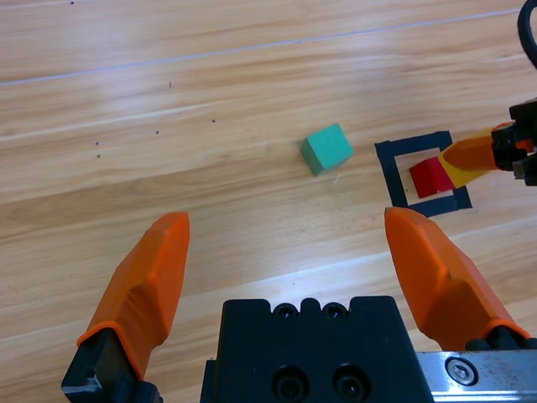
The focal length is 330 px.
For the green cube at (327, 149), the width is 5.1 cm.
